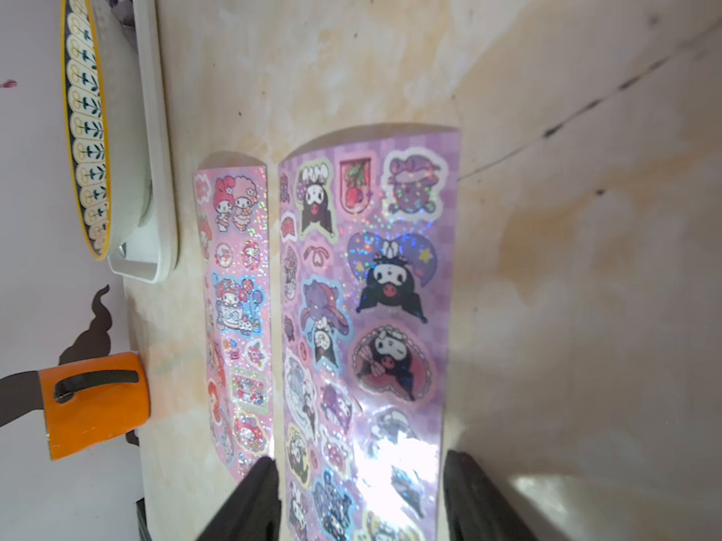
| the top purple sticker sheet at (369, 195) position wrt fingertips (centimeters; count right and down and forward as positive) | 0, -6, 4 |
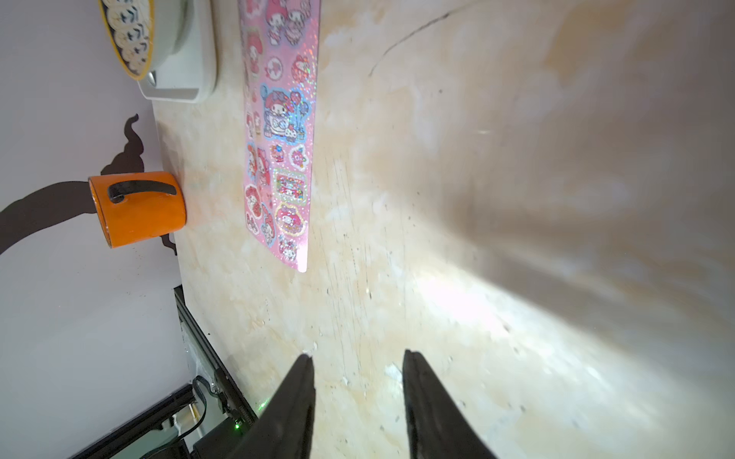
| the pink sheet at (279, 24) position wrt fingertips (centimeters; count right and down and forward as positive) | -5, -12, 13 |
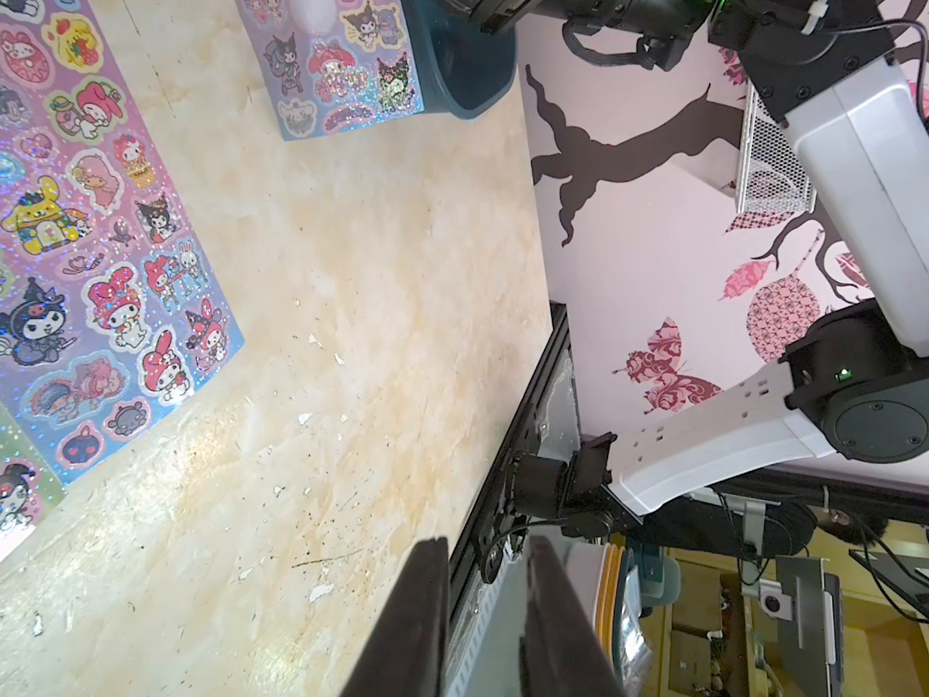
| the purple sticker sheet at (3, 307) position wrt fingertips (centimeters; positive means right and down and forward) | -16, -1, 8 |
